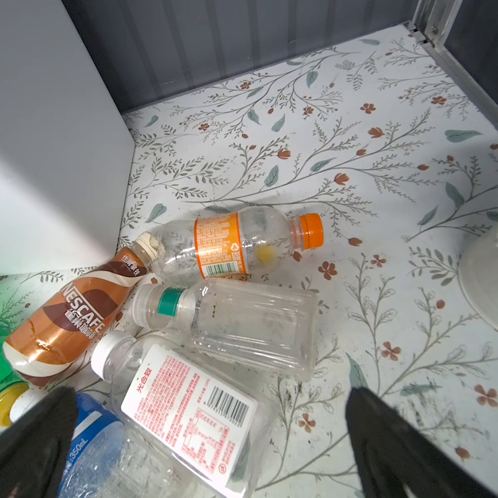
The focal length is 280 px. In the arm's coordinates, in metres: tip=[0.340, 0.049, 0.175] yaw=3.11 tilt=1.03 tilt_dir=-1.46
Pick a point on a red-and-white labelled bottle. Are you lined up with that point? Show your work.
Red-and-white labelled bottle: pixel (190, 405)
Where the gripper would land, going straight down: (248, 412)
Gap right in the picture ≈ -0.042 m
Gap up in the picture ≈ 0.006 m
Picture right, in the arm's axes = (cos(yaw), sin(yaw)) = (cos(3.11), sin(3.11)) = (-1.000, 0.032)
Picture up, in the arm's axes = (-sin(yaw), cos(yaw)) = (-0.032, -1.000)
Move = gap right × picture right + gap up × picture up = -0.042 × (-1.000, 0.032) + 0.006 × (-0.032, -1.000) = (0.042, -0.007) m
New position = tip + move = (0.340, 0.049) + (0.042, -0.007) = (0.382, 0.042) m
Length of the move = √(0.042² + (-0.007)²) = 0.043 m
Lined up (within 0.02 m)? 0.043 ≥ 0.02, so no
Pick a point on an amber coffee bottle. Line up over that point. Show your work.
Amber coffee bottle: pixel (74, 323)
Where the gripper would land, going straight down: (248, 412)
Gap right in the picture ≈ -0.151 m
Gap up in the picture ≈ 0.068 m
Picture right, in the arm's axes = (cos(yaw), sin(yaw)) = (cos(3.11), sin(3.11)) = (-1.000, 0.032)
Picture up, in the arm's axes = (-sin(yaw), cos(yaw)) = (-0.032, -1.000)
Move = gap right × picture right + gap up × picture up = -0.151 × (-1.000, 0.032) + 0.068 × (-0.032, -1.000) = (0.149, -0.073) m
New position = tip + move = (0.340, 0.049) + (0.149, -0.073) = (0.489, -0.024) m
Length of the move = √(0.149² + (-0.073)²) = 0.166 m
Lined up before moving (within 0.02 m)? 0.166 ≥ 0.02, so no
